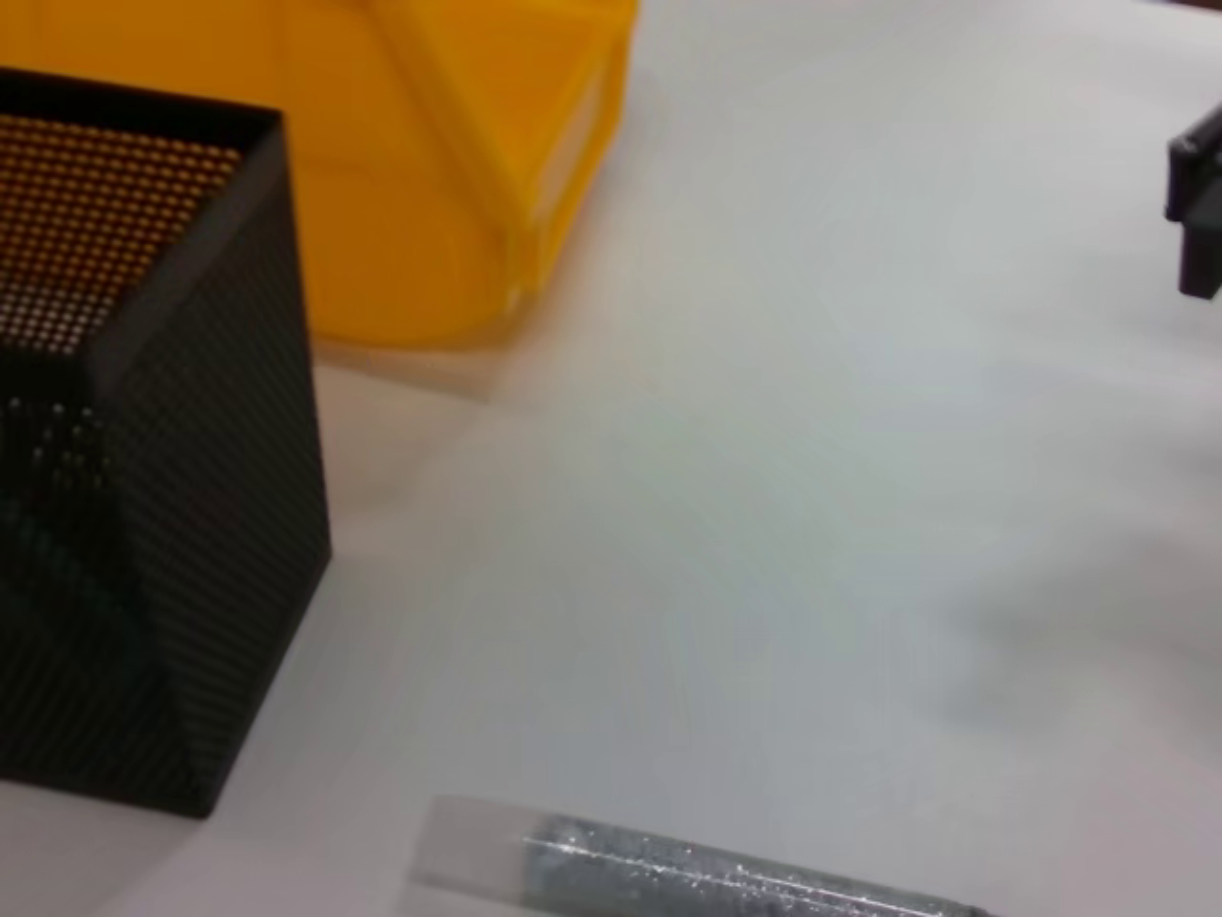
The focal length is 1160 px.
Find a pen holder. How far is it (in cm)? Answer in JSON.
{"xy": [134, 440], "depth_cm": 16.3}
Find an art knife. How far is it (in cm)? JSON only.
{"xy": [726, 881], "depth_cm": 20.7}
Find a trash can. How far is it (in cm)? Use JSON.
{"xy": [384, 155], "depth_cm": 27.7}
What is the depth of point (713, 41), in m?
0.51
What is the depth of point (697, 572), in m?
0.28
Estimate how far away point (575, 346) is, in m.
0.34
